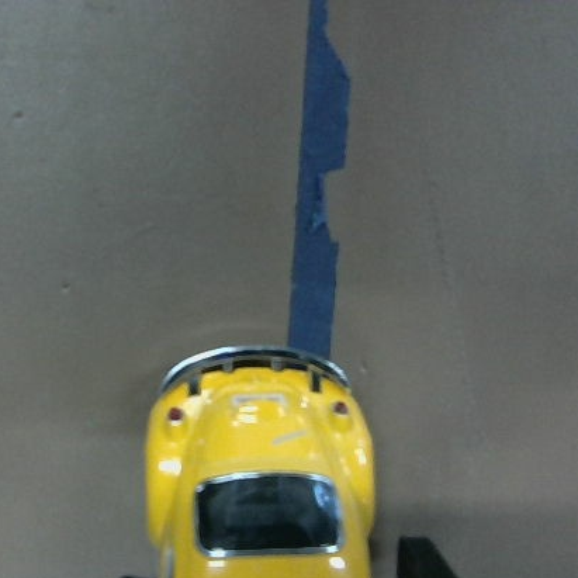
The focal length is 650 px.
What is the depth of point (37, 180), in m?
0.143
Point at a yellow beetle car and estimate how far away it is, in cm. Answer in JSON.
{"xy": [262, 499], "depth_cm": 11.4}
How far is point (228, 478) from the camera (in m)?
0.116
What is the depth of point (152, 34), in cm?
14.0
